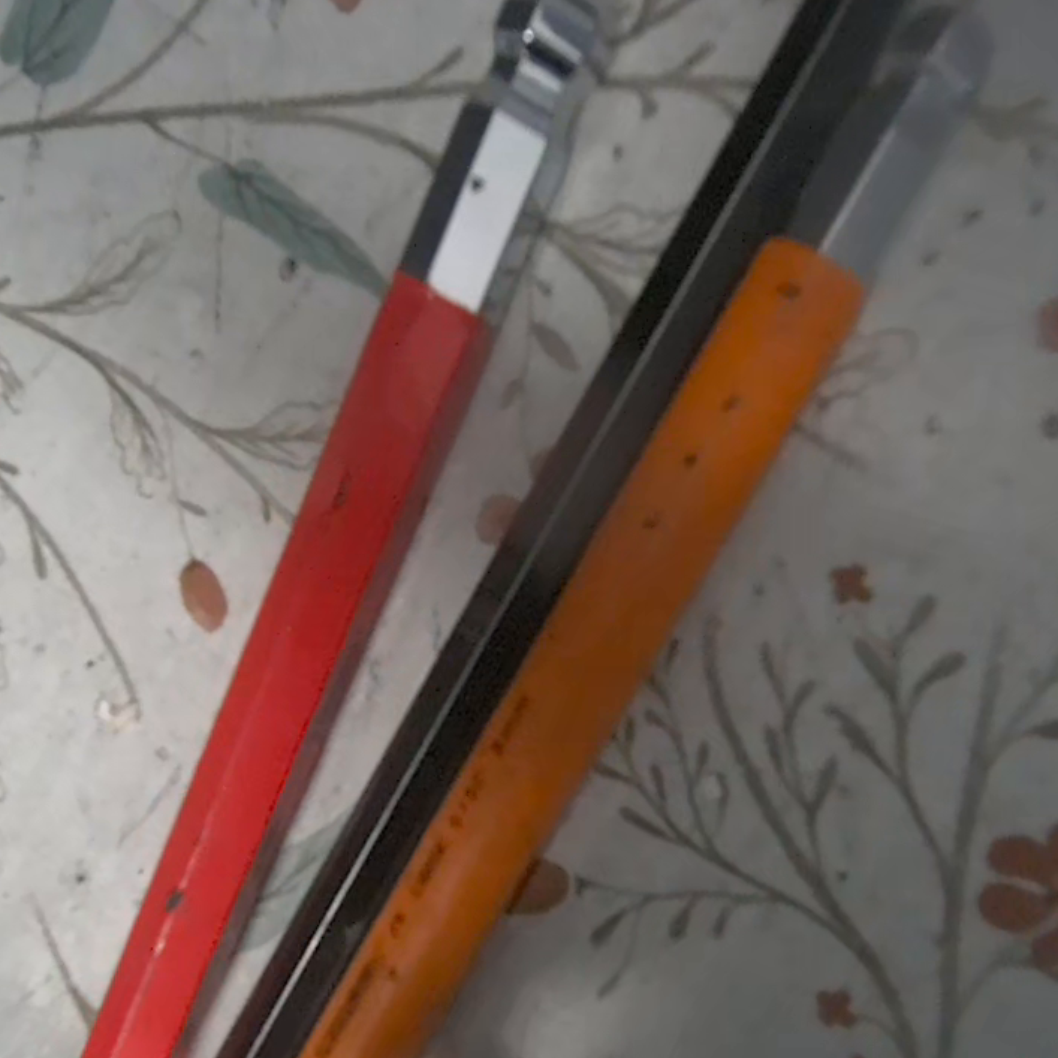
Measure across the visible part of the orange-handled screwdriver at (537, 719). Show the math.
True span ≈ 1.1 cm
Endpoints: (504, 700), (597, 755)
Apparent span = √((597 - 504)² + (755 - 700)²) = 108 px
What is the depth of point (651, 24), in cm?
9.9
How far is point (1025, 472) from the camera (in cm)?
9.2
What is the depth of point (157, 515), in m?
0.120
